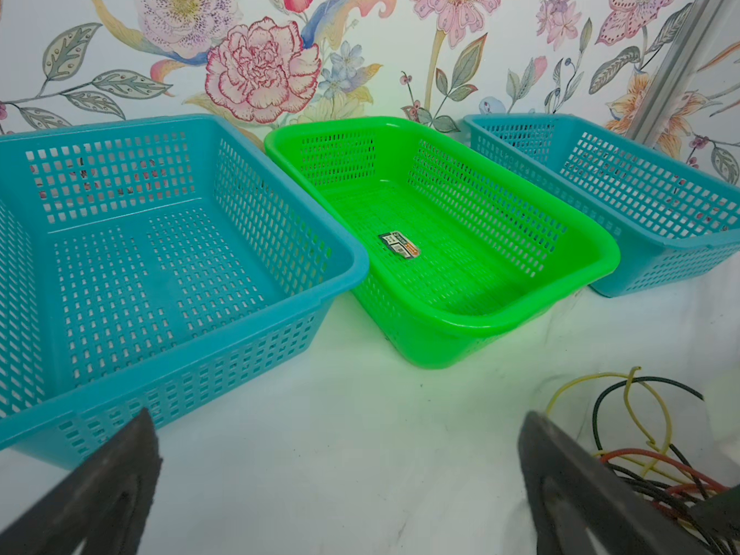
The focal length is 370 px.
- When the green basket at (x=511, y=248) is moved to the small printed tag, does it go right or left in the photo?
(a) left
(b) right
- a
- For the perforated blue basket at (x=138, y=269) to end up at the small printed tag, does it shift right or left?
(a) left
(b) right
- b
